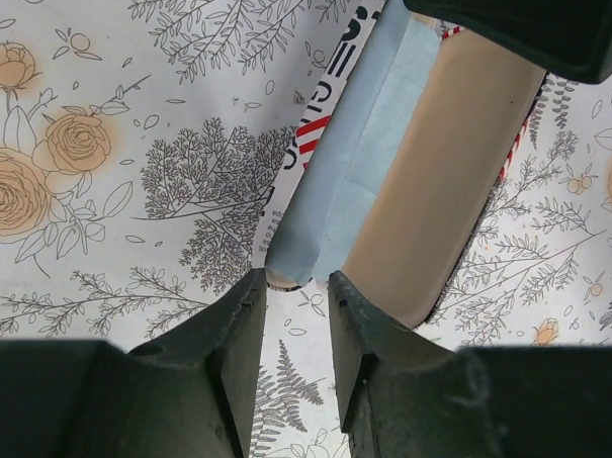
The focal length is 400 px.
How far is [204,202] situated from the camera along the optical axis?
19.7 centimetres

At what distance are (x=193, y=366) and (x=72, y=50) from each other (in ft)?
0.562

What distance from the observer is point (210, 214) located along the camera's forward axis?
198mm

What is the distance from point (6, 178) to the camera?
0.568 feet

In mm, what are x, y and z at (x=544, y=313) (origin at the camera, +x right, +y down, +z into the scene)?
(159, 57, 263)

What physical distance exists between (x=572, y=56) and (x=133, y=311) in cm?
20.0

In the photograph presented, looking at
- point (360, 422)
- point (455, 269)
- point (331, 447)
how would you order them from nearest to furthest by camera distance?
point (360, 422), point (455, 269), point (331, 447)

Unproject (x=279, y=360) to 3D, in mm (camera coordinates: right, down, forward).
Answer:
(-15, 73, 220)

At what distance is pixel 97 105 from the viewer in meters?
0.178

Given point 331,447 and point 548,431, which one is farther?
point 331,447

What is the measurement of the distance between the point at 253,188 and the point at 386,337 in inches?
5.17

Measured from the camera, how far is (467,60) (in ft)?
0.649

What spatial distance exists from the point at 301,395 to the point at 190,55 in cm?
19.1

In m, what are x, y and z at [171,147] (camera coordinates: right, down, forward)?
(-0.065, -0.039, 0.189)

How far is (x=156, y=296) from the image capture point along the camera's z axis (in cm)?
19.7

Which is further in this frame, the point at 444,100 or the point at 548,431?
the point at 444,100

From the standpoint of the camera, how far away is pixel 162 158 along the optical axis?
0.618ft

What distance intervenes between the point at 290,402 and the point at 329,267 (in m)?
0.083

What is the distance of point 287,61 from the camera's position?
196 mm

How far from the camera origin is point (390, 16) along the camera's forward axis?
15.3 cm

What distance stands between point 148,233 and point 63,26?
9.8cm

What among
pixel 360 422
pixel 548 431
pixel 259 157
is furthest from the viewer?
pixel 259 157

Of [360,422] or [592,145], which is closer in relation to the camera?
[360,422]
